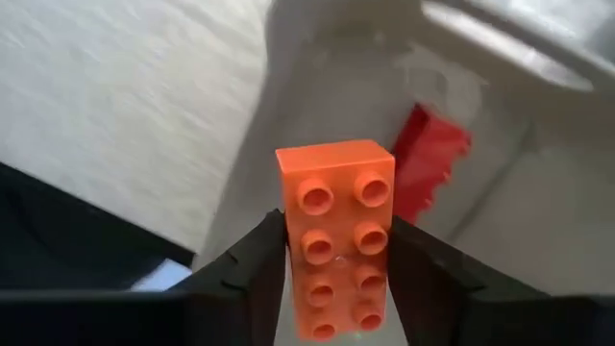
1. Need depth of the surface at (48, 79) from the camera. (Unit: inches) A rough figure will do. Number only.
7
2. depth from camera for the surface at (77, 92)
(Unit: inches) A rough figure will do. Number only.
7
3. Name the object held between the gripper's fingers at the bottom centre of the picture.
It is an orange toy building brick with two rows of studs.
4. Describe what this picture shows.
A dark gripper holds an orange studded toy brick above a pale container with a red brick inside, next to a light-coloured surface.
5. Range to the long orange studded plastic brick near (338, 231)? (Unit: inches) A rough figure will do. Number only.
4
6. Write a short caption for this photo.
A gripper lifts an orange toy brick over a pale bin.
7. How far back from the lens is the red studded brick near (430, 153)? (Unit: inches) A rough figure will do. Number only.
6
